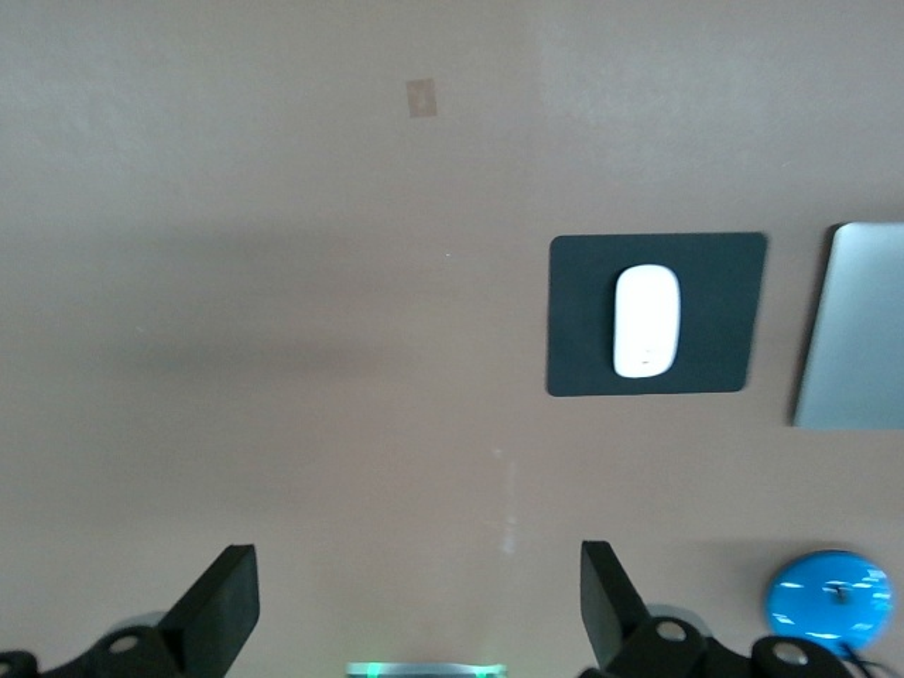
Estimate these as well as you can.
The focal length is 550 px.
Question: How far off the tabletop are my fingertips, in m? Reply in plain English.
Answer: The tips are 0.373 meters up.

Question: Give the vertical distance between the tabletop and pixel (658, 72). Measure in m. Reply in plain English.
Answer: Its height is 0.000 meters.

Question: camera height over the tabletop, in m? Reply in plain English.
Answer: It's 0.509 meters up.

